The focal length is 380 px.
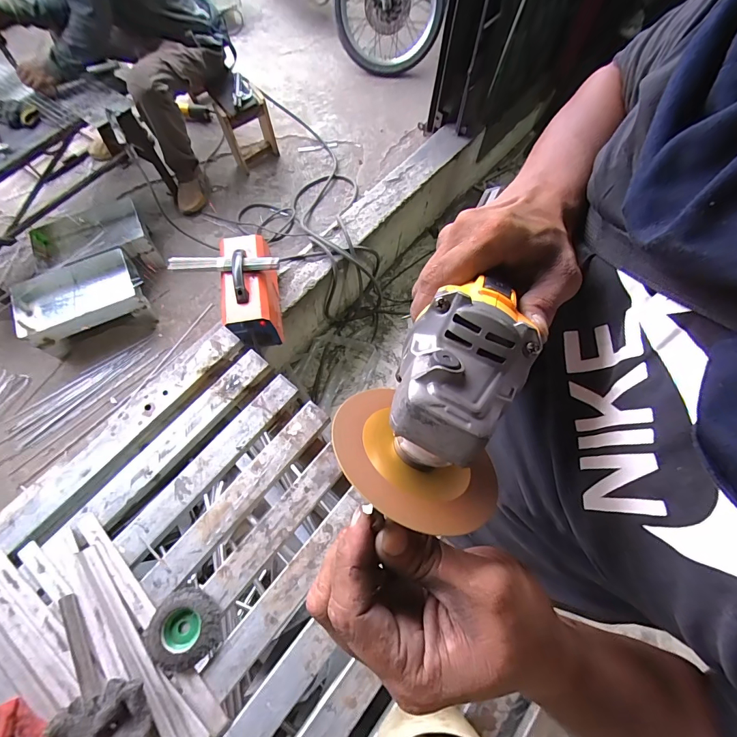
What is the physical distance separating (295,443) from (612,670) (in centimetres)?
49.7

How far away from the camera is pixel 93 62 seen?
4.062ft

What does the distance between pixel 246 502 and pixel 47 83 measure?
4.942 ft

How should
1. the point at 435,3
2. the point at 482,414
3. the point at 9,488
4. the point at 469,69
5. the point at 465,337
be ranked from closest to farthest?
1. the point at 482,414
2. the point at 465,337
3. the point at 9,488
4. the point at 469,69
5. the point at 435,3

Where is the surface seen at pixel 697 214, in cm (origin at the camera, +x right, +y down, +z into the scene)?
(15.2, -7.1, 17.7)

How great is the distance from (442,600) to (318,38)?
7.345ft

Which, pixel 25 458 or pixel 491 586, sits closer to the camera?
pixel 491 586

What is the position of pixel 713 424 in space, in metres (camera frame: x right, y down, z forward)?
(0.155, 0.025, 0.173)

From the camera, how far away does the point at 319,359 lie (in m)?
1.608

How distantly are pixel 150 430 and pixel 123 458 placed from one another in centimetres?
5.9

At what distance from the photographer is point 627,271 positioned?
24.7 centimetres

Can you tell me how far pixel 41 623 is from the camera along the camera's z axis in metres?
0.537

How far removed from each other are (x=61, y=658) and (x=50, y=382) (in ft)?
3.552

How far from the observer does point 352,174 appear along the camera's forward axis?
1.623 meters

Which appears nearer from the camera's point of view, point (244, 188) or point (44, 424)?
point (44, 424)

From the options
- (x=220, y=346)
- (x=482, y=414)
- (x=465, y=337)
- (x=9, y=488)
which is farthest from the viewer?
(x=9, y=488)

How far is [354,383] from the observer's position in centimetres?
157.5

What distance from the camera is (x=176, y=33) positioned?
124.2 cm

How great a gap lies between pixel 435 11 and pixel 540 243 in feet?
5.957

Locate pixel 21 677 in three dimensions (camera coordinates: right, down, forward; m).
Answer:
(-0.462, 0.410, 0.509)

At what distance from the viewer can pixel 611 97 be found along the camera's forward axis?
0.327 meters

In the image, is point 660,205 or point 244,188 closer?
point 660,205

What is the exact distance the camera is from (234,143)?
1582 millimetres
